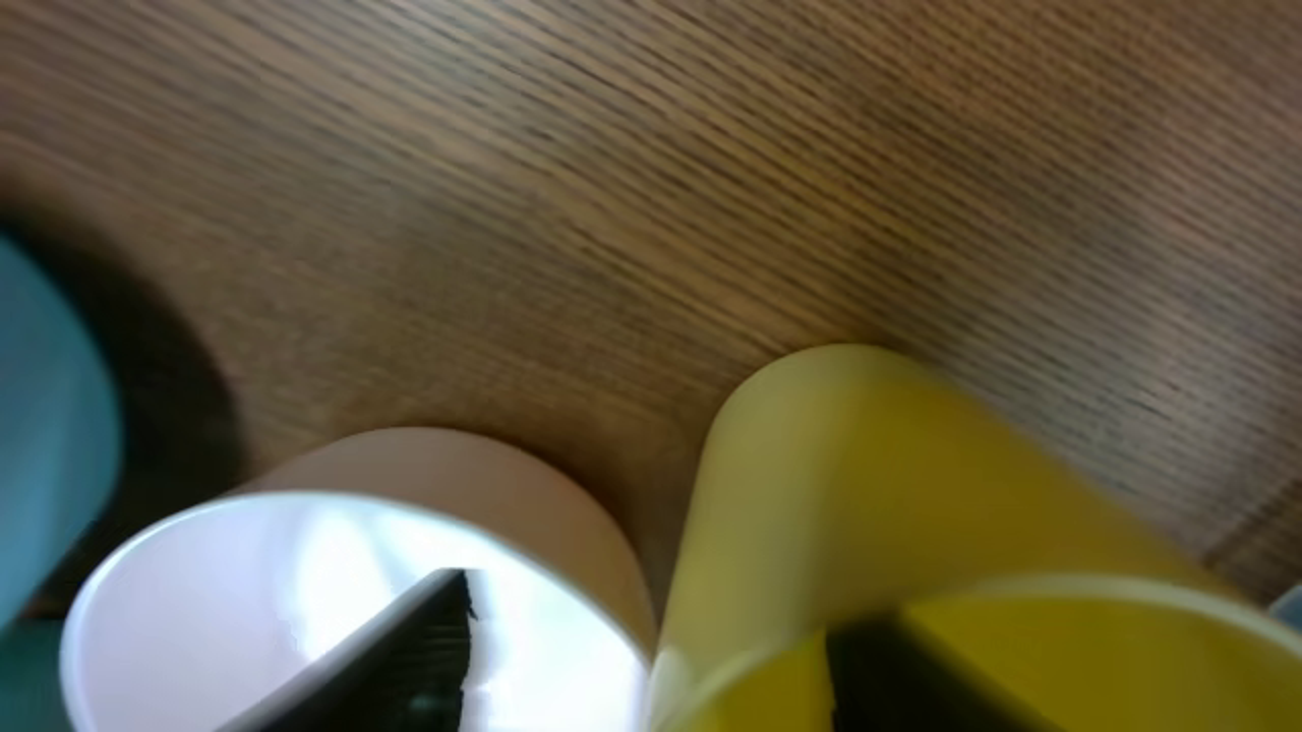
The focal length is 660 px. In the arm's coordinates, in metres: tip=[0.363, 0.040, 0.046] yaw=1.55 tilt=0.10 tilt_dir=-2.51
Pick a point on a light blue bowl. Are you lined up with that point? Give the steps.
Light blue bowl: at (62, 425)
Where the gripper would land: (666, 428)
Offset right in the image ~ -0.123 m
Offset up in the image ~ 0.004 m
Image right, in the arm's axes = (cos(yaw), sin(yaw)) = (cos(1.55), sin(1.55)) = (0.021, 1.000)
Image up, in the arm's axes = (-sin(yaw), cos(yaw)) = (-1.000, 0.021)
Move = offset right * image right + offset up * image up = -0.123 * (0.021, 1.000) + 0.004 * (-1.000, 0.021) = (-0.007, -0.123) m
Goal = tip + move = (0.363, 0.040) + (-0.007, -0.123) = (0.356, -0.083) m
Distance to move = sqrt((-0.007)**2 + (-0.123)**2) = 0.123 m
Lined up (within 0.02 m)? 0.123 >= 0.02, so no
